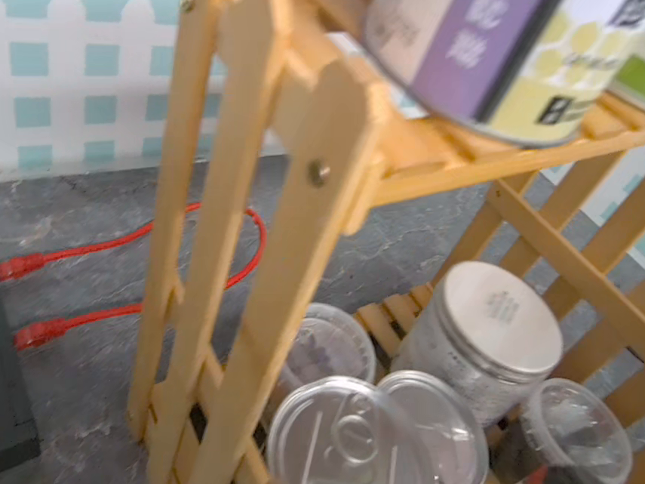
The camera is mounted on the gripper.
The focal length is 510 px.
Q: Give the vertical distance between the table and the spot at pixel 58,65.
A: 8.1 centimeters
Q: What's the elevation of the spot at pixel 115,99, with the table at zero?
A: 4.6 centimeters
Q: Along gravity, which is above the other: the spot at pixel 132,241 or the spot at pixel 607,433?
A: the spot at pixel 607,433
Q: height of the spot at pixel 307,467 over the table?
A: 13.5 centimeters
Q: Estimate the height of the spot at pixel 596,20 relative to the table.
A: 31.1 centimeters
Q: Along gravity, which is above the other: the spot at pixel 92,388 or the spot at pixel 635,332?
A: the spot at pixel 635,332
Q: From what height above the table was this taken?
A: 33.6 centimeters
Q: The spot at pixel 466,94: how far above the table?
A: 28.5 centimeters
